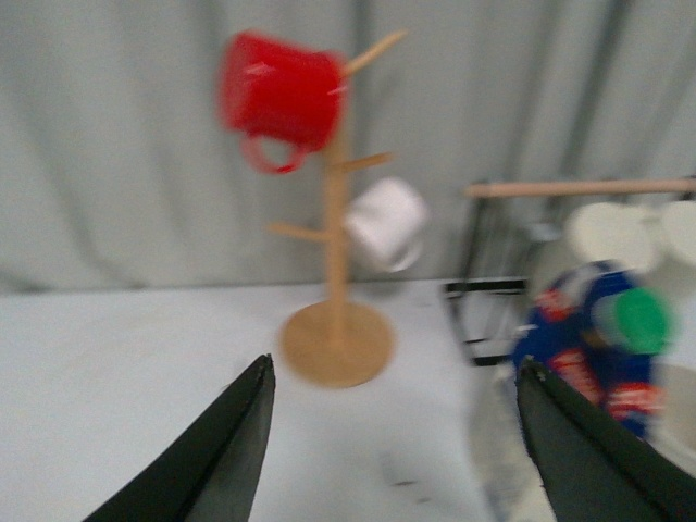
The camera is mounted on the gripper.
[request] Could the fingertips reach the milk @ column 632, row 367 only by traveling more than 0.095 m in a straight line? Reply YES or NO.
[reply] YES
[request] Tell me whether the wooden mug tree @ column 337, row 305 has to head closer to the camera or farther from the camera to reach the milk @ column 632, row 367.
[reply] closer
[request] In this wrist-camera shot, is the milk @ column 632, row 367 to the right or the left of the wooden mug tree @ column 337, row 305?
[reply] right
